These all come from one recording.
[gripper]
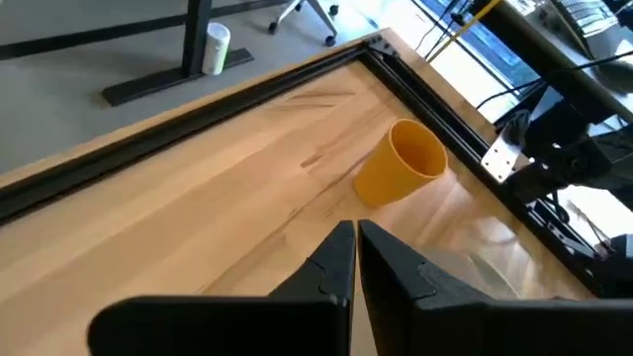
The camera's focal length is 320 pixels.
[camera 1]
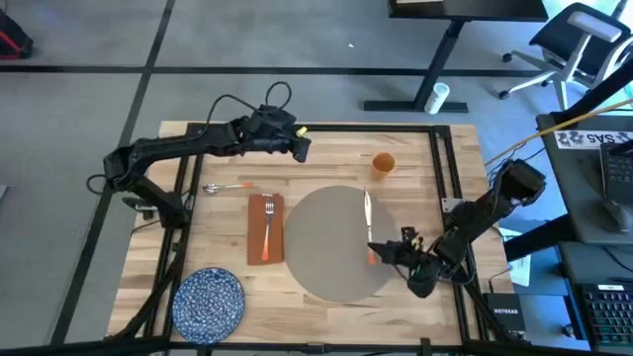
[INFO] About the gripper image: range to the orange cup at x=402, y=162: 335 millimetres.
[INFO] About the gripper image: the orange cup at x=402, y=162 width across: 67 millimetres.
